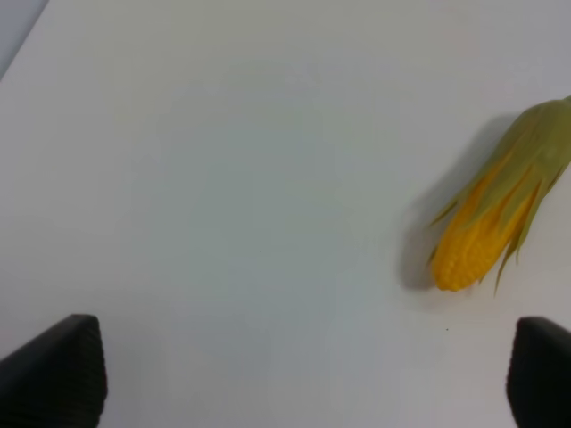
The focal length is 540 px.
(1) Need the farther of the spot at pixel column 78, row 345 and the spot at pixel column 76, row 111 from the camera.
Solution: spot at pixel column 76, row 111
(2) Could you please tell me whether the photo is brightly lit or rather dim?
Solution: The photo looks rather dim, with soft, muted lighting.
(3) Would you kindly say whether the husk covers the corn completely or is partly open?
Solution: The husk is partly open, leaving the kernels at one end exposed.
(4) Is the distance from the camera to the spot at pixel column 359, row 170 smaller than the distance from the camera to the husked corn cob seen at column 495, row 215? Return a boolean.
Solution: false
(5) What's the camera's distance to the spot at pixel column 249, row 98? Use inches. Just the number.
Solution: 17.1
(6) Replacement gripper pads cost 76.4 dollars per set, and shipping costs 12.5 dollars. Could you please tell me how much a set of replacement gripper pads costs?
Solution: A set of replacement gripper pads costs 76.4 dollars.
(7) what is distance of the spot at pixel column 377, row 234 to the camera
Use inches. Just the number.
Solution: 15.2
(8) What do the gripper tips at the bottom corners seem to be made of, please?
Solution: Dark rubber or plastic
